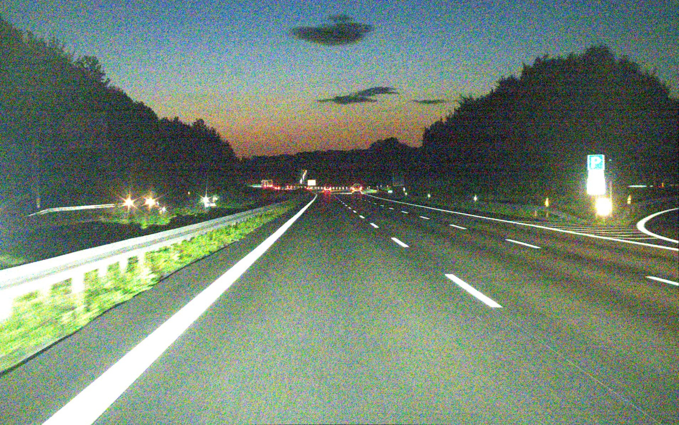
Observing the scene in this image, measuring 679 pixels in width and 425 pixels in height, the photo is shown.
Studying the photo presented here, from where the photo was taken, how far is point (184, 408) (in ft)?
27.8

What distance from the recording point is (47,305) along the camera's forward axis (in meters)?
15.0

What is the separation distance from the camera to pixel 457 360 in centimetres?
1111

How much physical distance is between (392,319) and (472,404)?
5.73m

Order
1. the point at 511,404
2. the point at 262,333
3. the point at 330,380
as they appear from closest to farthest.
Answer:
the point at 511,404 → the point at 330,380 → the point at 262,333

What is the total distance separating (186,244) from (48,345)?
16.4 meters

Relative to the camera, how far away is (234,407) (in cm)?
847

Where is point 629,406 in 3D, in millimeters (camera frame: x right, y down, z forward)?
(2094, 1406, 8674)

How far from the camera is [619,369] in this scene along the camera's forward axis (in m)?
10.6

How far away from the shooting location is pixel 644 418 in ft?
27.2

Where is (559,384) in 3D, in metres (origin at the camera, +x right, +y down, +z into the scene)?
(1.77, 1.39, 9.63)

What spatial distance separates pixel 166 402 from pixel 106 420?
74cm

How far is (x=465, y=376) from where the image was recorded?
1009 cm

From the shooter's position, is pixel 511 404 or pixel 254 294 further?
pixel 254 294

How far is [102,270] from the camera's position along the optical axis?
53.1ft

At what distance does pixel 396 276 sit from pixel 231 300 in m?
5.30

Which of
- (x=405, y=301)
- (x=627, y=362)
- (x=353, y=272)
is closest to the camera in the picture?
(x=627, y=362)

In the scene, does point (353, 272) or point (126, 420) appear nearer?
point (126, 420)

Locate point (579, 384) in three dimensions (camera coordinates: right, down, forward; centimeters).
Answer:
(195, 141, 977)

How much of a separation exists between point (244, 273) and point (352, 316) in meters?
7.35

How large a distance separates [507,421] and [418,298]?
29.9ft

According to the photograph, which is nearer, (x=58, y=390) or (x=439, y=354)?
(x=58, y=390)

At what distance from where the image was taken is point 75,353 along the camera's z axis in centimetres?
1118
